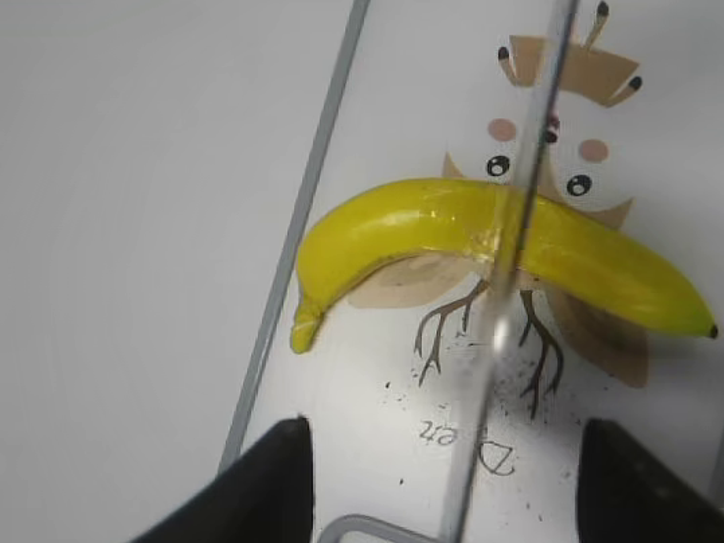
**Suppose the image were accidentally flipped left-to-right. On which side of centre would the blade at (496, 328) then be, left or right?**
left

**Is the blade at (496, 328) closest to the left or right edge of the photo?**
right

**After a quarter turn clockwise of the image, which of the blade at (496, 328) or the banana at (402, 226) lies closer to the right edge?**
the banana

